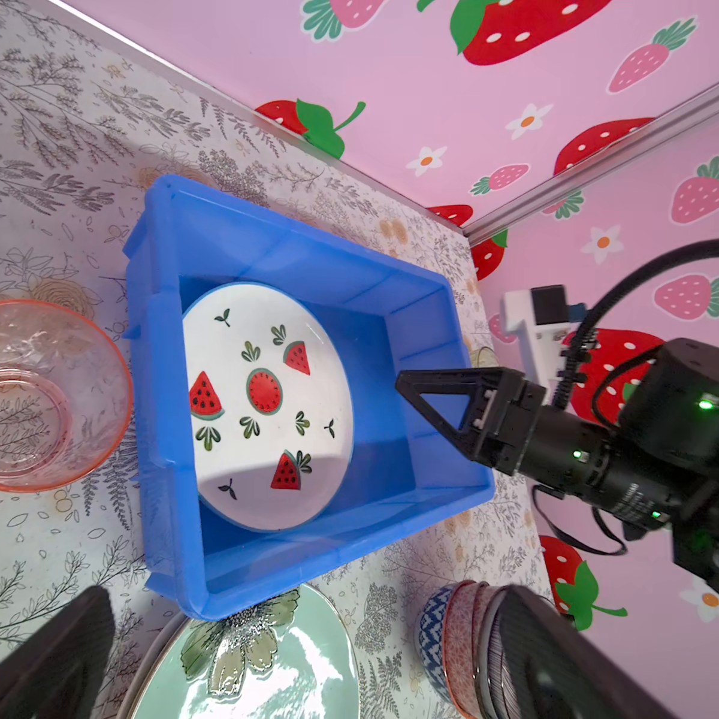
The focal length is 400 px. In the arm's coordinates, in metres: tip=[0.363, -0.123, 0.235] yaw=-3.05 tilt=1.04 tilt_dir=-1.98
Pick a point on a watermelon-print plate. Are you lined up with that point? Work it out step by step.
Watermelon-print plate: pixel (272, 430)
Going straight down, the gripper lands at: (75, 577)
Offset right in the picture ≈ 0.131 m
Offset up in the picture ≈ 0.106 m
Picture right, in the arm's axes = (cos(yaw), sin(yaw)) = (cos(-3.05), sin(-3.05)) = (-0.996, -0.091)
Picture up, in the arm's axes = (-sin(yaw), cos(yaw)) = (0.091, -0.996)
Move = offset right · picture right + offset up · picture up = 0.131 · (-0.996, -0.091) + 0.106 · (0.091, -0.996) = (-0.121, -0.117) m
Goal = tip + move = (0.363, -0.123) + (-0.121, -0.117) = (0.242, -0.240) m
Distance to move = √((-0.121)² + (-0.117)²) = 0.168 m
Lined up (within 0.02 m)? 0.168 ≥ 0.02, so no
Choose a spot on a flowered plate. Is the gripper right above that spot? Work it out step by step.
Flowered plate: pixel (268, 662)
Going straight down, the gripper lands at: (75, 577)
Offset right in the picture ≈ 0.141 m
Offset up in the picture ≈ -0.059 m
Picture right, in the arm's axes = (cos(yaw), sin(yaw)) = (cos(-3.05), sin(-3.05)) = (-0.996, -0.091)
Picture up, in the arm's axes = (-sin(yaw), cos(yaw)) = (0.091, -0.996)
Move = offset right · picture right + offset up · picture up = 0.141 · (-0.996, -0.091) + (-0.059) · (0.091, -0.996) = (-0.146, 0.046) m
Goal = tip + move = (0.363, -0.123) + (-0.146, 0.046) = (0.217, -0.077) m
Distance to move = √((-0.146)² + 0.046²) = 0.153 m
Lined up (within 0.02 m)? 0.153 ≥ 0.02, so no
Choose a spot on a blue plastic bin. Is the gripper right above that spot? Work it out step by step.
Blue plastic bin: pixel (204, 241)
Going straight down, the gripper lands at: (75, 577)
Offset right in the picture ≈ 0.031 m
Offset up in the picture ≈ 0.219 m
Picture right, in the arm's axes = (cos(yaw), sin(yaw)) = (cos(-3.05), sin(-3.05)) = (-0.996, -0.091)
Picture up, in the arm's axes = (-sin(yaw), cos(yaw)) = (0.091, -0.996)
Move = offset right · picture right + offset up · picture up = 0.031 · (-0.996, -0.091) + 0.219 · (0.091, -0.996) = (-0.011, -0.221) m
Goal = tip + move = (0.363, -0.123) + (-0.011, -0.221) = (0.352, -0.344) m
Distance to move = √((-0.011)² + (-0.221)²) = 0.221 m
Lined up (within 0.02 m)? 0.221 ≥ 0.02, so no
